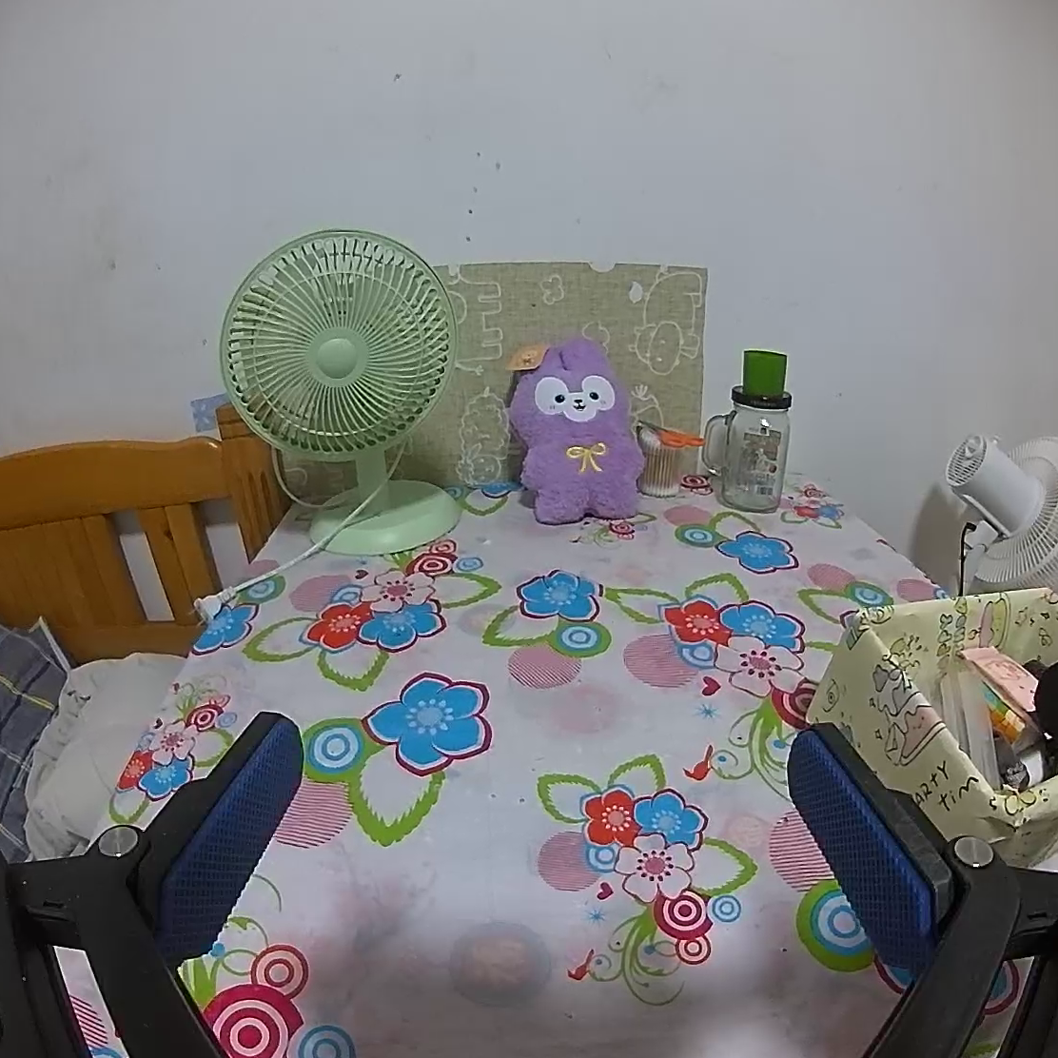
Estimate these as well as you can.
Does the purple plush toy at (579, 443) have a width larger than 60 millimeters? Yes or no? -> Yes.
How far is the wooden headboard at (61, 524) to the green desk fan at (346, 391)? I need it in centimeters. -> 60.0 centimeters.
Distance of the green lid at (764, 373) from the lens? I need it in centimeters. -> 60.9 centimeters.
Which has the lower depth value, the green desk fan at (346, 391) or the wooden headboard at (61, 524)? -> The green desk fan.
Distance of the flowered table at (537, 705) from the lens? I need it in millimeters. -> 388 millimeters.
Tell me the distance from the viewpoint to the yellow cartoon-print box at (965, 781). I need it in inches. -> 7.4 inches.
